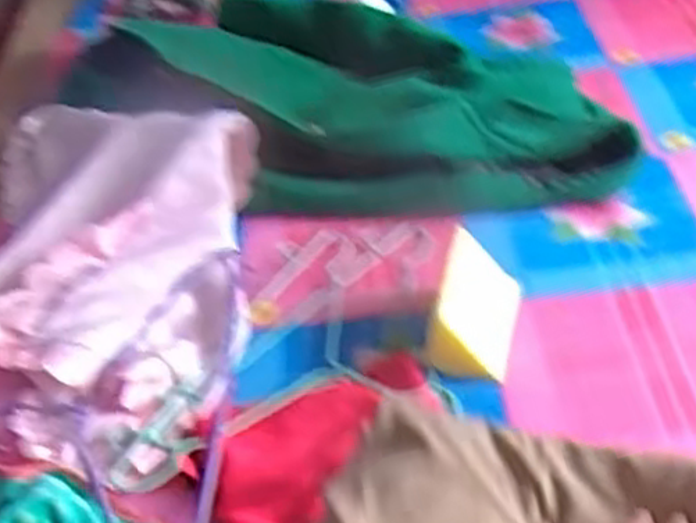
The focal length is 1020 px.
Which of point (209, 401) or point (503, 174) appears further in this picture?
point (503, 174)

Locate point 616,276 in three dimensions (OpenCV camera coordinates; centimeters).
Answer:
(27.3, 1.5, 102.3)

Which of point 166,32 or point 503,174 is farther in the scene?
point 166,32

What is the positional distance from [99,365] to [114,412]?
0.065 meters

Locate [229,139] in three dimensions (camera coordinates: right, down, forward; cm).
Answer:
(-13.5, -14.0, 117.4)

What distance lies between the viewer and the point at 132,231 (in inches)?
42.87

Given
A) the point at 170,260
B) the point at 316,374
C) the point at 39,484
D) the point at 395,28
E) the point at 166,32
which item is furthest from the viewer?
the point at 166,32

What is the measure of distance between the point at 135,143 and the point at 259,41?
0.294 meters

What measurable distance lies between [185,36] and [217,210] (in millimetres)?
505

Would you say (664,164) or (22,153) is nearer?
(664,164)

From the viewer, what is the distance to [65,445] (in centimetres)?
90.5

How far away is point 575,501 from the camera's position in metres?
0.591

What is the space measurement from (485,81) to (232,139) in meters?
0.305

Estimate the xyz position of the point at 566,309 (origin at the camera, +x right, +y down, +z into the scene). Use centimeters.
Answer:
(21.4, 4.7, 98.6)

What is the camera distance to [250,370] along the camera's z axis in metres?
0.997

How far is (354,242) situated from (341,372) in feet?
0.742

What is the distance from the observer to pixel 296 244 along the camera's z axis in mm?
1095

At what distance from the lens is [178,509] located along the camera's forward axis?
0.855 metres

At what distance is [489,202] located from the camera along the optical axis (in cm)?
114.2

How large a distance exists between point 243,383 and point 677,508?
50.9 cm

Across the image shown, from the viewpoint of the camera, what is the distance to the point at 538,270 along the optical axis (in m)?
1.044

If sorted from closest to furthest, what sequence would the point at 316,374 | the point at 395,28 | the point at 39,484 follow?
the point at 39,484 < the point at 316,374 < the point at 395,28

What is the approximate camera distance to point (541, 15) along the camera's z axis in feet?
4.867
